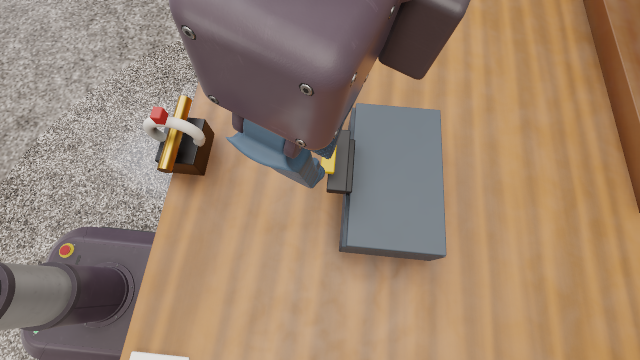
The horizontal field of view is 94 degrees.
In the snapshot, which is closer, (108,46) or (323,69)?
(323,69)

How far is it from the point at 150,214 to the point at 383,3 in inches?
55.30

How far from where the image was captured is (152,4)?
166.1cm

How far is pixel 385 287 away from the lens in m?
0.445

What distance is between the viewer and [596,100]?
56.1cm

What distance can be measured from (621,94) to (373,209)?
1.706 ft

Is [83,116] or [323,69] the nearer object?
[323,69]

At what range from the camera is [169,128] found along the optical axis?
0.443 m

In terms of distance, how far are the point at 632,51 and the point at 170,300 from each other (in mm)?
894

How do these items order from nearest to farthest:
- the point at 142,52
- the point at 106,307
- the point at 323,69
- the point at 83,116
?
the point at 323,69 < the point at 106,307 < the point at 83,116 < the point at 142,52

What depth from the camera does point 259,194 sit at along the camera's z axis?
490mm

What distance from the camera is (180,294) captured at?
0.437 meters

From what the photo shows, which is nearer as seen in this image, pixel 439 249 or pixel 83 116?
pixel 439 249

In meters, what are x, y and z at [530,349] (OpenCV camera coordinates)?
(0.293, 0.236, 0.420)

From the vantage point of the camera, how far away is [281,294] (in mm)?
439

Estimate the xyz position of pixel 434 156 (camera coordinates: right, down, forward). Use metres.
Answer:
(0.165, -0.034, 0.435)

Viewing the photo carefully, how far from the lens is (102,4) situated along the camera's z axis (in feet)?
5.430

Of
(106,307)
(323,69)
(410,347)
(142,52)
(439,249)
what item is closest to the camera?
(323,69)

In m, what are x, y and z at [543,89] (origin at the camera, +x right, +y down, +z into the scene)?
(0.421, -0.170, 0.568)

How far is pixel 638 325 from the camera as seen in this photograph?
433 mm

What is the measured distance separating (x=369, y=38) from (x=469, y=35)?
2.158ft

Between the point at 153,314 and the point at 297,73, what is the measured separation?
0.476 metres
